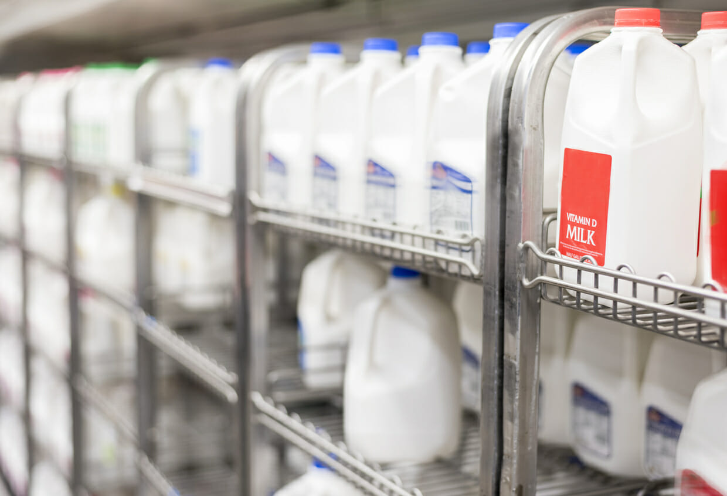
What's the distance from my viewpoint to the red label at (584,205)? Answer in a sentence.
The distance between the lens and the red label at (584,205) is 1076 mm.
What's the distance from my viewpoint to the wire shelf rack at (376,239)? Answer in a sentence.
The distance between the lens and the wire shelf rack at (376,239) is 1354 mm.
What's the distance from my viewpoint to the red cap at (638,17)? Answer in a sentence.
The distance between the lens and the red cap at (638,17) is 1047 mm.
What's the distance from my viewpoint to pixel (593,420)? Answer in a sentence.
The distance between the lens and pixel (593,420) is 1371 mm.
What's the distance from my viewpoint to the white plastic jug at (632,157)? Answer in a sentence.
The distance between the lens and the white plastic jug at (632,157) is 1026 mm.
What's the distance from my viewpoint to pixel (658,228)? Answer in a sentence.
The distance between the lens and pixel (658,228) is 1043 mm.
